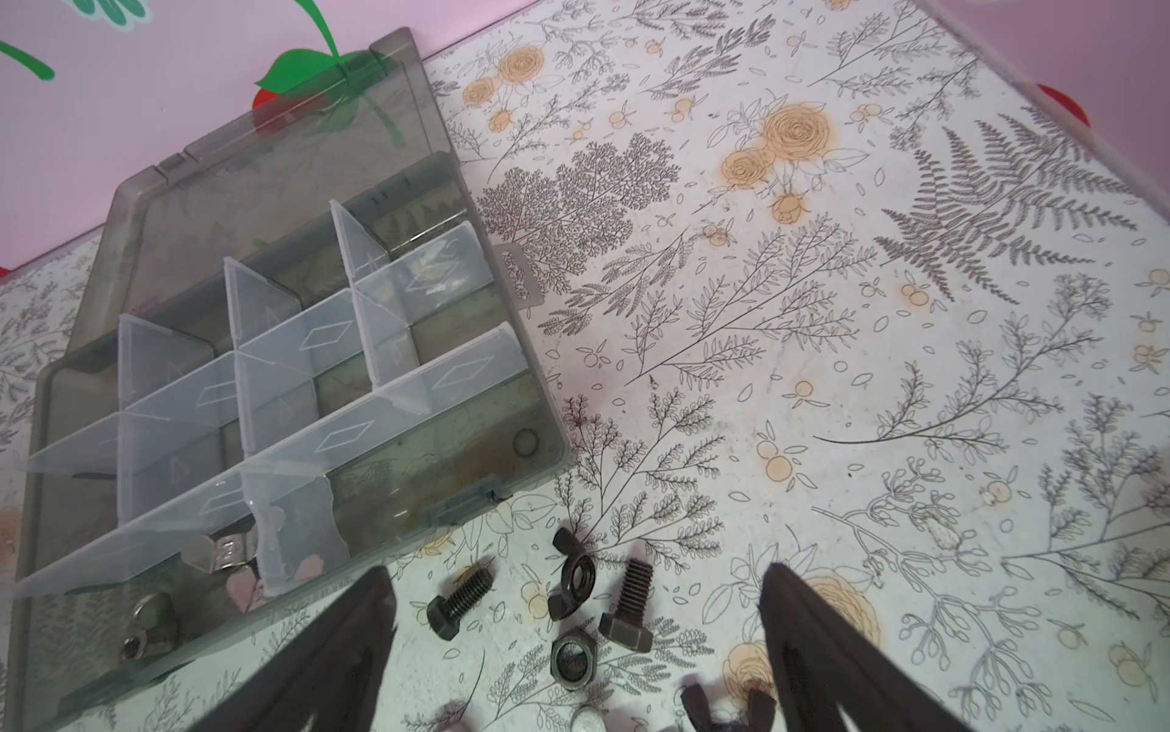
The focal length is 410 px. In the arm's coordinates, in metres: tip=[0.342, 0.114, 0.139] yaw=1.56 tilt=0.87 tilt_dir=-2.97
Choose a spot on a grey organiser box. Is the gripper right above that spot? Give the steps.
Grey organiser box: at (294, 402)
Where the gripper would land: (626, 559)
Error right in the image ≈ -0.194 m
Error up in the image ≈ 0.081 m
Image right, in the arm's axes = (cos(yaw), sin(yaw)) = (cos(1.56), sin(1.56)) = (0.011, 1.000)
Image up, in the arm's axes = (-sin(yaw), cos(yaw)) = (-1.000, 0.011)
Move = error right * image right + error up * image up = -0.194 * (0.011, 1.000) + 0.081 * (-1.000, 0.011) = (-0.083, -0.193) m
Target = tip + move = (0.342, 0.114) + (-0.083, -0.193) = (0.259, -0.079) m
Distance to move = sqrt((-0.083)^2 + (-0.193)^2) = 0.210 m
Lined up (within 0.02 m)? 0.210 >= 0.02, so no
